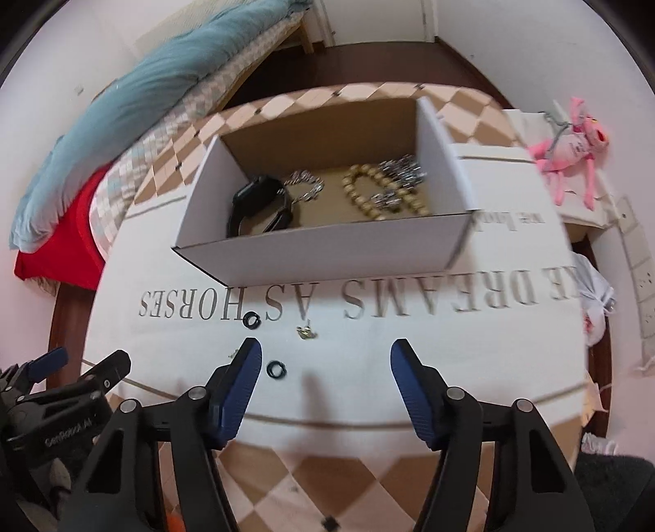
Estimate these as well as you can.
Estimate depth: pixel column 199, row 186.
6.5 inches or so.
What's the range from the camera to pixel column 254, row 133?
It's roughly 7.4 inches from the lens.
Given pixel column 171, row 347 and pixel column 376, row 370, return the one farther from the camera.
Pixel column 171, row 347, it's more distant.
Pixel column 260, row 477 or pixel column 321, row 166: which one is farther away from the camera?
Pixel column 321, row 166 is farther.
